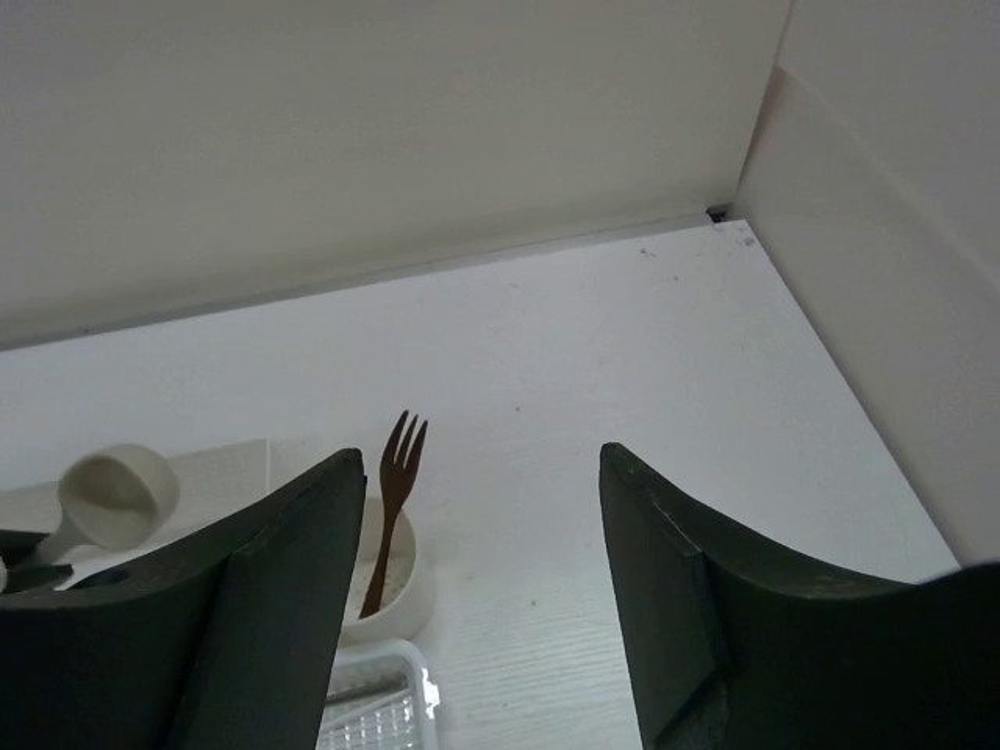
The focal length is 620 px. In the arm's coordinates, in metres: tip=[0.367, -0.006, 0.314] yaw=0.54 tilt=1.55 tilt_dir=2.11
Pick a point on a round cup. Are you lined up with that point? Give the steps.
Round cup: at (408, 597)
Where the gripper would land if lowered vertically: (536, 707)
Error right in the picture: about -0.067 m
Error up in the picture: about 0.045 m
Picture right, in the arm's axes = (cos(yaw), sin(yaw)) = (cos(0.54), sin(0.54)) = (0.858, 0.514)
Picture up, in the arm's axes = (-sin(yaw), cos(yaw)) = (-0.514, 0.858)
Move = error right * picture right + error up * picture up = -0.067 * (0.858, 0.514) + 0.045 * (-0.514, 0.858) = (-0.081, 0.004) m
Target = tip + move = (0.367, -0.006) + (-0.081, 0.004) = (0.286, -0.002) m
Distance to move = sqrt((-0.081)^2 + 0.004^2) = 0.081 m
Lined up (within 0.02 m)? 0.081 >= 0.02, so no
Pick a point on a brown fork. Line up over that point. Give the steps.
Brown fork: at (400, 460)
Where the gripper would land if lowered vertically: (536, 707)
Error right in the picture: about -0.068 m
Error up in the picture: about 0.107 m
Picture right, in the arm's axes = (cos(yaw), sin(yaw)) = (cos(0.54), sin(0.54)) = (0.858, 0.514)
Picture up, in the arm's axes = (-sin(yaw), cos(yaw)) = (-0.514, 0.858)
Move = error right * picture right + error up * picture up = -0.068 * (0.858, 0.514) + 0.107 * (-0.514, 0.858) = (-0.113, 0.057) m
Target = tip + move = (0.367, -0.006) + (-0.113, 0.057) = (0.254, 0.051) m
Distance to move = sqrt((-0.113)^2 + 0.057^2) = 0.127 m
Lined up before the move (within 0.02 m)? 0.127 >= 0.02, so no
